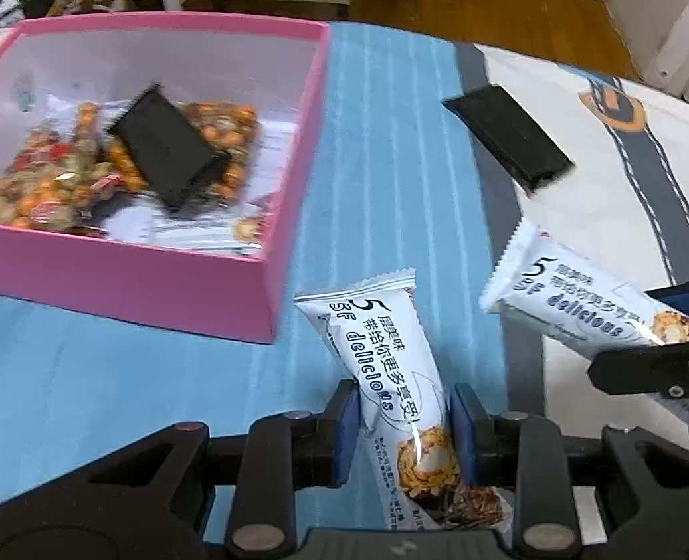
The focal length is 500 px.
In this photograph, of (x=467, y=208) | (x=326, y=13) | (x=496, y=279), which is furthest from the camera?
(x=326, y=13)

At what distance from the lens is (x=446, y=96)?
0.45 meters

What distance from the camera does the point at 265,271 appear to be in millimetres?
239

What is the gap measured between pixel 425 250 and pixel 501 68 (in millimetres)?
255

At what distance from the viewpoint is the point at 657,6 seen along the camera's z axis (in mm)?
1076

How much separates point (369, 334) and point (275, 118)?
0.30 m

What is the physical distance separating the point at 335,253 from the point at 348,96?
167 mm

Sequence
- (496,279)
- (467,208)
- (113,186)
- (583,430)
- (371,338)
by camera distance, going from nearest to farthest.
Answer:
(371,338) < (496,279) < (583,430) < (113,186) < (467,208)

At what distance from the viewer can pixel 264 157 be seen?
1.280 ft

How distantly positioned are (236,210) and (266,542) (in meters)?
0.32

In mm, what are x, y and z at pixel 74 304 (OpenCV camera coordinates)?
(-192, 17, 315)

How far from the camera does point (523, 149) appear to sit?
40.2 cm

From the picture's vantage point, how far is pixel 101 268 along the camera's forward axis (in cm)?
25.9

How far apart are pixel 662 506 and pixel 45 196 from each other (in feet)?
1.20

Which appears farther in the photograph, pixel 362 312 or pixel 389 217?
pixel 389 217

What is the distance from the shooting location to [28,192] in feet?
0.99

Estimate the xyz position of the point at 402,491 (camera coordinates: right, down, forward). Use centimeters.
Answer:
(1.6, 6.2, 13.7)

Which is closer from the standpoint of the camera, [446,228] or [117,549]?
[117,549]

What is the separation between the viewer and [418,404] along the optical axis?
14.5 centimetres

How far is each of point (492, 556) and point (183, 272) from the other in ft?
0.73

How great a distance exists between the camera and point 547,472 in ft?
0.24

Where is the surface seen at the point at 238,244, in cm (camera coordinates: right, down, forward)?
(-7.2, -2.4, 33.2)

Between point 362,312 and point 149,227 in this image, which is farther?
point 149,227
